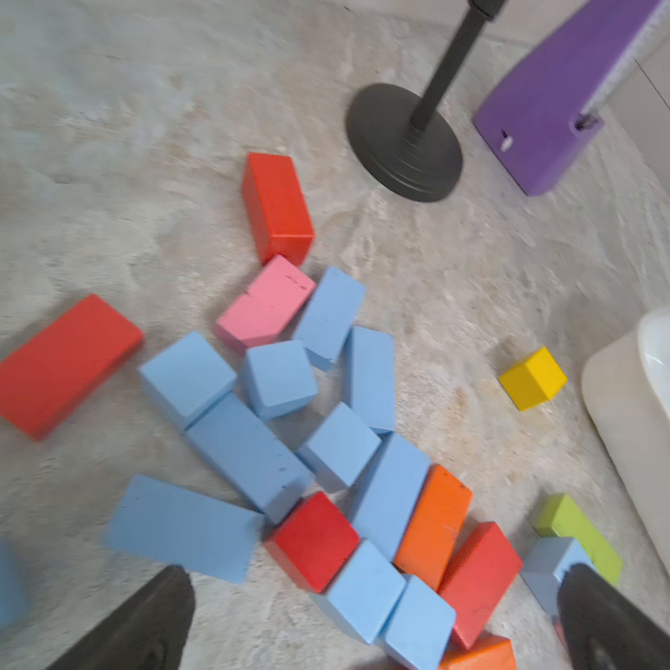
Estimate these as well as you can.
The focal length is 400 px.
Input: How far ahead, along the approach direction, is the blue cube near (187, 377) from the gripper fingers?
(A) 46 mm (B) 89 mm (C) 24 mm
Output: (B)
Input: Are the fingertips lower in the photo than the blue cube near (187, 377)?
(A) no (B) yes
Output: (B)
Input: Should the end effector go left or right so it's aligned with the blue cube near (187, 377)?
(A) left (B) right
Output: (A)
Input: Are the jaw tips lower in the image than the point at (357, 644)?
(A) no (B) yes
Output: (A)
